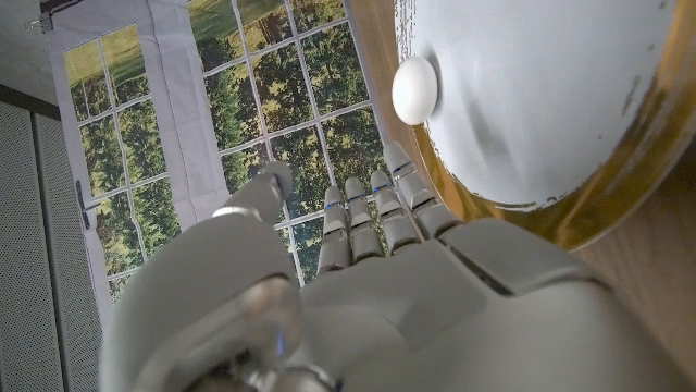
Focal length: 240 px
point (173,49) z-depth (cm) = 63.6
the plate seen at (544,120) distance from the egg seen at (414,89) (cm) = 12.0
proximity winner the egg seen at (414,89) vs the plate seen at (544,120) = plate
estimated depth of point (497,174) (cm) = 17.7
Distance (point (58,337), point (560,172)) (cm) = 180.9
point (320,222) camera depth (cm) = 56.4
